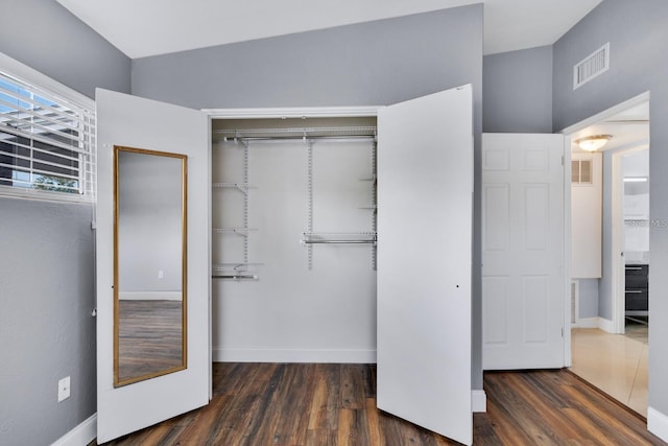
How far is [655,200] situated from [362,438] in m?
2.42

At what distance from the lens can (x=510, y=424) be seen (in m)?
2.16

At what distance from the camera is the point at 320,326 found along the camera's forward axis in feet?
10.3

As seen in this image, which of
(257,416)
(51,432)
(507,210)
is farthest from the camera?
(507,210)

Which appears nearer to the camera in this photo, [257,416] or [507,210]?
[257,416]

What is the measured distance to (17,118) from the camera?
161cm

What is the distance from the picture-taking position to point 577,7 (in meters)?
2.59

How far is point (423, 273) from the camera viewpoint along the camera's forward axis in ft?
6.88

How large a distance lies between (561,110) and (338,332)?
299 centimetres

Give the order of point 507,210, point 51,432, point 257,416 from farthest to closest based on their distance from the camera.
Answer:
point 507,210, point 257,416, point 51,432

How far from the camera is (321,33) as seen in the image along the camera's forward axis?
243 cm

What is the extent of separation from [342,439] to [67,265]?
1.96 meters

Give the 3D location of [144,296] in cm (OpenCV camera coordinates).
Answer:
(-126, 49, 214)

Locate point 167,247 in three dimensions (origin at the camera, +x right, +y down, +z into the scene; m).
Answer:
(-1.15, 0.17, 2.21)

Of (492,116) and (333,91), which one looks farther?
(492,116)

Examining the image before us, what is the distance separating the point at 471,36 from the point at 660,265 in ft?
6.51

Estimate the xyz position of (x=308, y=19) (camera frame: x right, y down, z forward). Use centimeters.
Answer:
(-18, -146, 230)

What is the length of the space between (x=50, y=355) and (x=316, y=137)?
2.51 meters

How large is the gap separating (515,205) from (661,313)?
1256 mm

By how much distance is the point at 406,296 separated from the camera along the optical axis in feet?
7.13

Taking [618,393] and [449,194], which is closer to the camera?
[449,194]

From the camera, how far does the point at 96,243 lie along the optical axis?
200 centimetres

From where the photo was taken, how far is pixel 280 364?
309 centimetres
